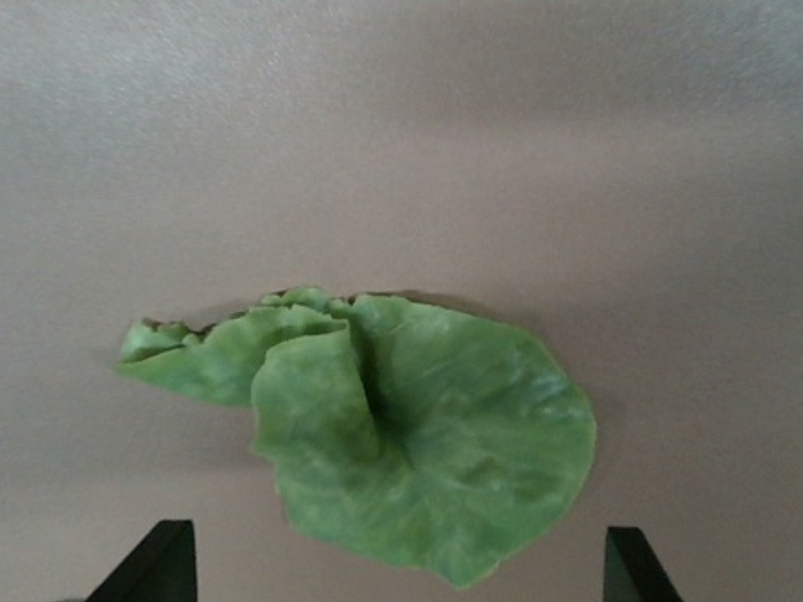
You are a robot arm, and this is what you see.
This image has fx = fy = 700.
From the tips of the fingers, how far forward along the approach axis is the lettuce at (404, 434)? The lettuce at (404, 434) is 2.4 in ahead.
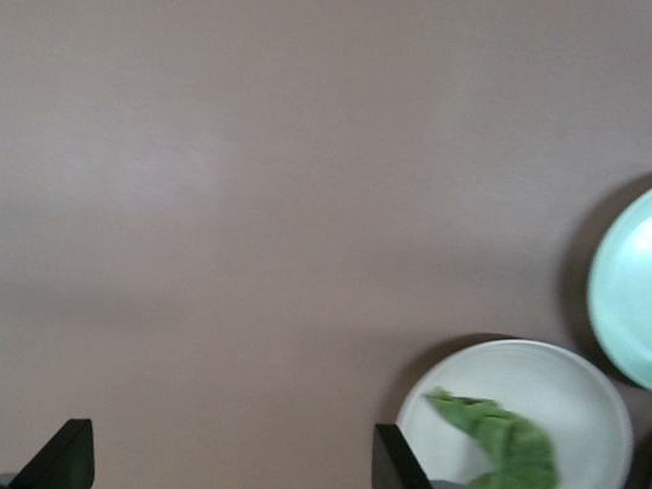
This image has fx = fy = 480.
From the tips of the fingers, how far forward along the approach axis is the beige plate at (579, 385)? The beige plate at (579, 385) is 9.6 in ahead.
